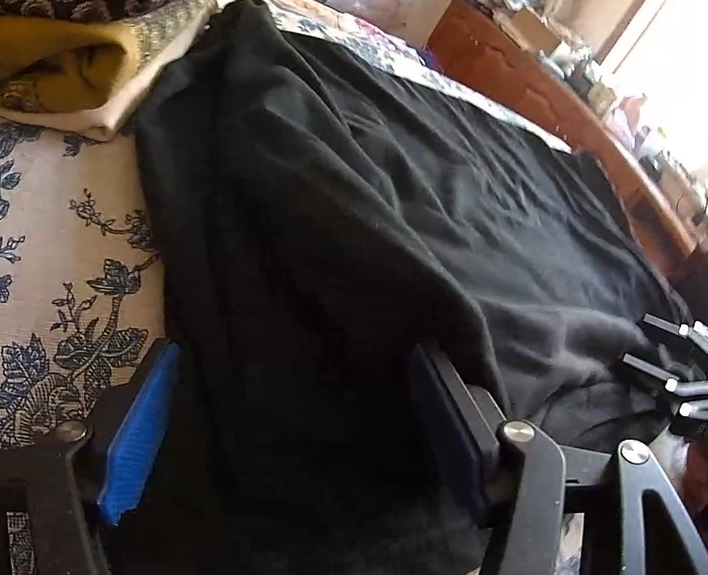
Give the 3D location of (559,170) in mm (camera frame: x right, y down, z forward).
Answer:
(212, -112, 391)

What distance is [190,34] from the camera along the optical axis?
184mm

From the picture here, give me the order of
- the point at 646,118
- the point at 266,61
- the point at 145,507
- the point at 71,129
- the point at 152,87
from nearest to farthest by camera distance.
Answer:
the point at 145,507, the point at 71,129, the point at 152,87, the point at 266,61, the point at 646,118

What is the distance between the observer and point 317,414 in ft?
0.381

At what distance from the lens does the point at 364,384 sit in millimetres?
121

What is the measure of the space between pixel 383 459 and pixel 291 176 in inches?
3.64

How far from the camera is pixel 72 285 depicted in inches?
4.43

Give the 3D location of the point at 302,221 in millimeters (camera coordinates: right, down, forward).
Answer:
(-15, -20, 126)

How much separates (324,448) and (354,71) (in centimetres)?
24.9

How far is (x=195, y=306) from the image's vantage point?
0.121 meters

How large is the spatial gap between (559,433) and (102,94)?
0.240 metres

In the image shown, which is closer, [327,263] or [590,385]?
[327,263]

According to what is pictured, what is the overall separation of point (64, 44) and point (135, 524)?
5.87 inches

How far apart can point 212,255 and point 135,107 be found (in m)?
0.083

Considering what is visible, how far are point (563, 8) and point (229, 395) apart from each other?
2284 millimetres

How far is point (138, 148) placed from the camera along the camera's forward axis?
5.83 inches

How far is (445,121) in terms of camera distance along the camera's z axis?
31.3 cm

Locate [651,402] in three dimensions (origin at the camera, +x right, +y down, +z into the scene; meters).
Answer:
(0.207, 0.083, 0.237)

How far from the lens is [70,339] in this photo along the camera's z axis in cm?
10.5

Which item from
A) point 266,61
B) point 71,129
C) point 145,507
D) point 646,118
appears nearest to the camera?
point 145,507

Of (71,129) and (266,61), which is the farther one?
(266,61)

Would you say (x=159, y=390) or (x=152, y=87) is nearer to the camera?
(x=159, y=390)

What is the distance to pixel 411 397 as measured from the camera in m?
0.115
